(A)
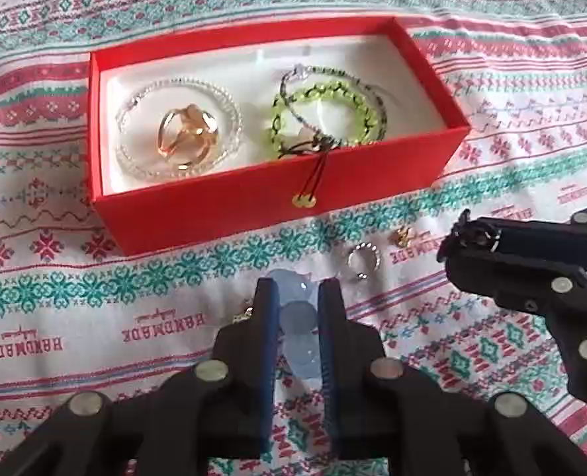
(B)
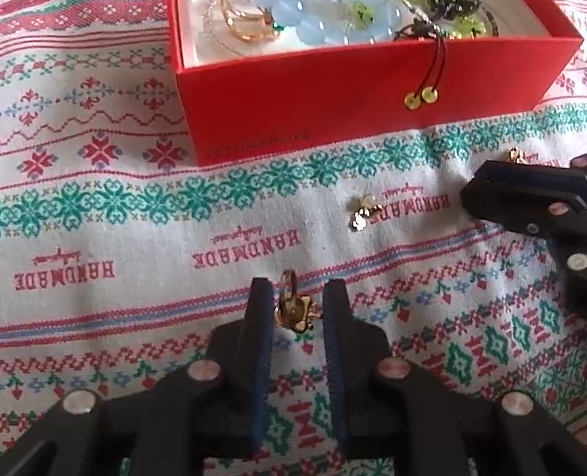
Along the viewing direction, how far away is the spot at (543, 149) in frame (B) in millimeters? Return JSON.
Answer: {"answer_mm": 177}
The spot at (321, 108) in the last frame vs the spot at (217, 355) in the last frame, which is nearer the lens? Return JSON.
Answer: {"answer": "spot at (217, 355) in the last frame"}
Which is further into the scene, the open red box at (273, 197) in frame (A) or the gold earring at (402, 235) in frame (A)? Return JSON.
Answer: {"answer": "gold earring"}
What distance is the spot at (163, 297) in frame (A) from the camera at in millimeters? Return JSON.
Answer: {"answer_mm": 188}
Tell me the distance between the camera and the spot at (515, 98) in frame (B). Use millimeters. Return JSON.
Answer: {"answer_mm": 171}
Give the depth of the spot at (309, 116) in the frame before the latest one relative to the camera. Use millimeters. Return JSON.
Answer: {"answer_mm": 201}
